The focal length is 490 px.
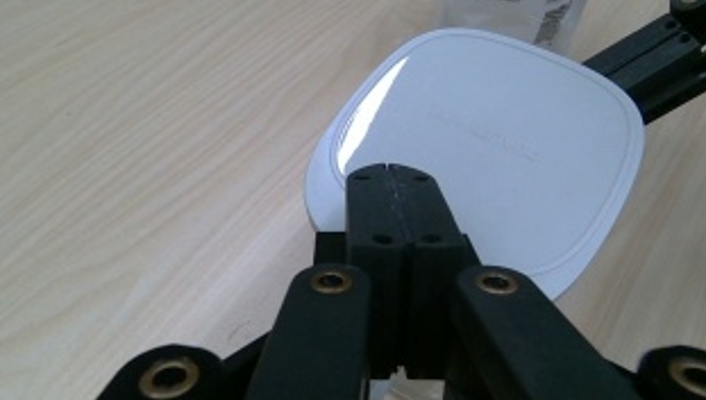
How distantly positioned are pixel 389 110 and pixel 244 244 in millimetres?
136

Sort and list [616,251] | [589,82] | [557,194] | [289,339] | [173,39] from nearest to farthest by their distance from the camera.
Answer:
[289,339], [557,194], [589,82], [616,251], [173,39]

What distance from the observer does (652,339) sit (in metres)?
0.22

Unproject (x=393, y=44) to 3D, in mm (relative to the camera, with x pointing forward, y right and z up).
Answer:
(355, 29, 111)

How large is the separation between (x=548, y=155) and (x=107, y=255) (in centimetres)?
21.2

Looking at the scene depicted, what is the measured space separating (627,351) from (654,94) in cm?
12.5

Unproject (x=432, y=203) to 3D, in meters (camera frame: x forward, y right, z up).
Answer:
(0.099, 0.016, -0.001)

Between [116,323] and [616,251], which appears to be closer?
[116,323]

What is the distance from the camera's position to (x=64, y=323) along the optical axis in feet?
0.72

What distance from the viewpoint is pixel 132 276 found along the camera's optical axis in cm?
23.6

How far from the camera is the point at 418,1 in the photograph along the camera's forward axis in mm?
391

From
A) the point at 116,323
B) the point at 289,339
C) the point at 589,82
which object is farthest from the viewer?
the point at 116,323

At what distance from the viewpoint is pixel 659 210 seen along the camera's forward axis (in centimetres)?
26.8

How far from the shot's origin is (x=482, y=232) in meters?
0.11

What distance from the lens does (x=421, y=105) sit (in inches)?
5.48

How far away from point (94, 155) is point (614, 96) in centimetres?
26.6

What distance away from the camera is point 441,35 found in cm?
15.4

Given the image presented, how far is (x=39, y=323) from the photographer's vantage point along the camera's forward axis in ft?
0.72

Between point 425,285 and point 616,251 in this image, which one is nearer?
point 425,285

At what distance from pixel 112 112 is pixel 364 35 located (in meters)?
0.18

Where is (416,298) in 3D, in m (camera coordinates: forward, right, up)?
(0.084, 0.011, -0.017)

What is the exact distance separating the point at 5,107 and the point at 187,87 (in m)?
0.11

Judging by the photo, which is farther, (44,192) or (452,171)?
(44,192)
